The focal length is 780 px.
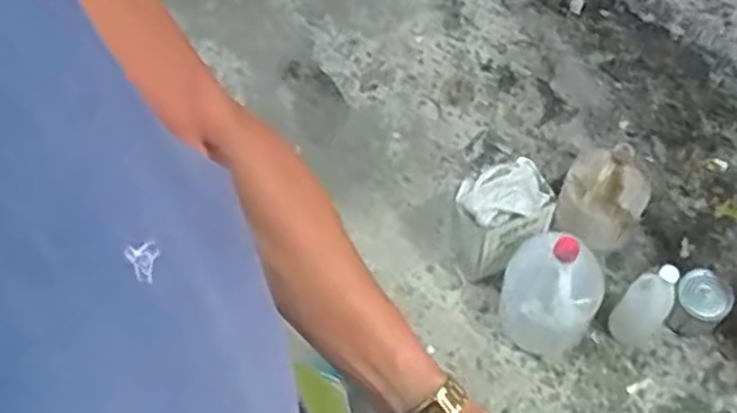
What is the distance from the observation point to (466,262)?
1.530 meters

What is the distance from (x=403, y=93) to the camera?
1702 millimetres

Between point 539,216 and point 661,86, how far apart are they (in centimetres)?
59.1

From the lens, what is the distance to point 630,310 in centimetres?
138.3

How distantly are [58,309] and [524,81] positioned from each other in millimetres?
1532

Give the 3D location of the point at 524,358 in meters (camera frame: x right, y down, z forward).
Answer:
(0.295, 0.289, 1.442)

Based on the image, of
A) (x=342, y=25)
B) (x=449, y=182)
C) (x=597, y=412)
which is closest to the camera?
(x=597, y=412)

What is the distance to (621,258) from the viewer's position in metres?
1.504

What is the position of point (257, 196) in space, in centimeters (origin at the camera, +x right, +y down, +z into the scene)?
(-6.6, -0.6, 47.5)

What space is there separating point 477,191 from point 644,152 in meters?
0.514

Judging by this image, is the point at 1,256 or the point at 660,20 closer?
the point at 1,256

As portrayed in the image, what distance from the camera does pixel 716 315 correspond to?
134.3cm

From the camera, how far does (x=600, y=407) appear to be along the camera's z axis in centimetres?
138.7

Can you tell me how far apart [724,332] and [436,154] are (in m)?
0.677

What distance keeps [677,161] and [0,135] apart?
1.543 metres

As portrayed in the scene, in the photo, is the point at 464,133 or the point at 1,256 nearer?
the point at 1,256

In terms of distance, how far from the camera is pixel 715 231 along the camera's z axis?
4.945 feet

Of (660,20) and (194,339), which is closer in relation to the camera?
(194,339)

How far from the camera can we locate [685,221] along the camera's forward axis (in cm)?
152.8

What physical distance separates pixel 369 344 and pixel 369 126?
1.221 meters

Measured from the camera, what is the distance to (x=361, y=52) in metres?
1.761

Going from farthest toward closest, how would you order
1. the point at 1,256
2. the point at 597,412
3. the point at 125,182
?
1. the point at 597,412
2. the point at 125,182
3. the point at 1,256

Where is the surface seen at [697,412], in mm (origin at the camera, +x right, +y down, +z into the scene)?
(600, 378, 1361)
